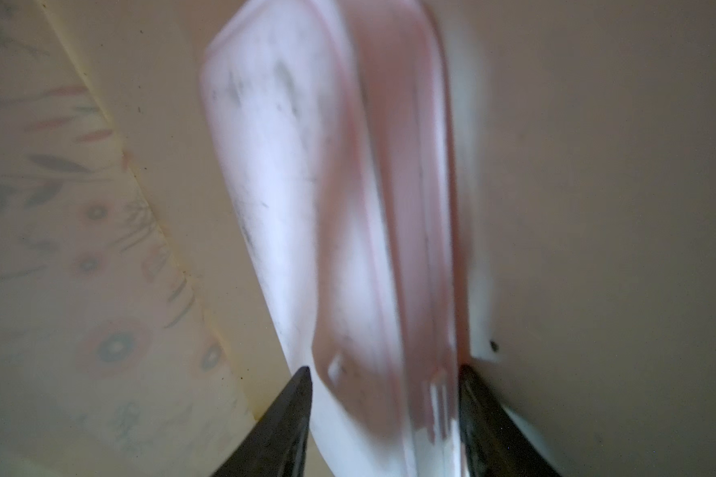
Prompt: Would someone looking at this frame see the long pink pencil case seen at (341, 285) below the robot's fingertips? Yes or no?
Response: No

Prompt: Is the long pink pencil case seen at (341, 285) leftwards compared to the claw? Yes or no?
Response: Yes

